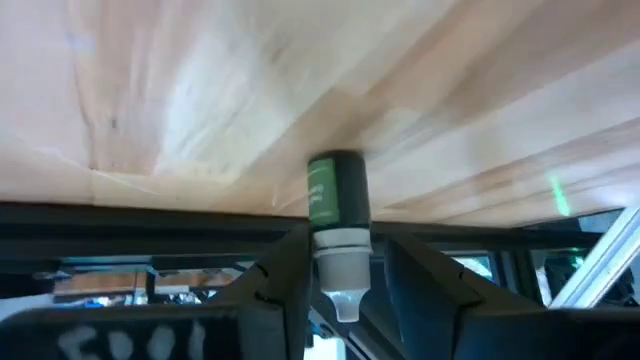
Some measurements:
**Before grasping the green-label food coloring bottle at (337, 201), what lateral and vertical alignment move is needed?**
left 6 millimeters, then up 17 millimeters

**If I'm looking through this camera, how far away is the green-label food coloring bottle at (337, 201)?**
97 millimeters

